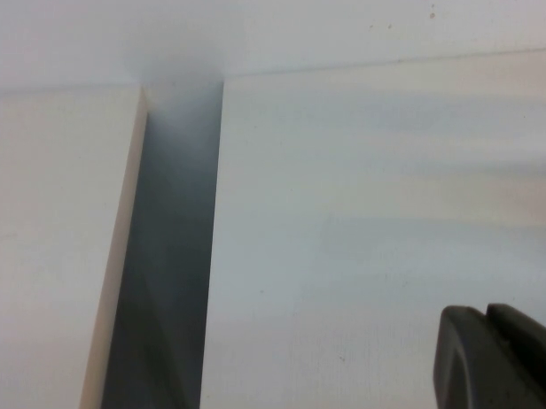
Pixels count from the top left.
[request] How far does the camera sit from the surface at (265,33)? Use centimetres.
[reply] 60.5 cm.
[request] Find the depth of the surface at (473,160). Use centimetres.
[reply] 45.1 cm.
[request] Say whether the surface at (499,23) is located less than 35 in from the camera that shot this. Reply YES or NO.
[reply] YES.
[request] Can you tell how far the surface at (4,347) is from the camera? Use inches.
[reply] 13.4 in.
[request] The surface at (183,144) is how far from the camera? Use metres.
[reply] 0.690 m.
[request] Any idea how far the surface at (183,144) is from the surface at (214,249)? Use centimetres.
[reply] 32.9 cm.
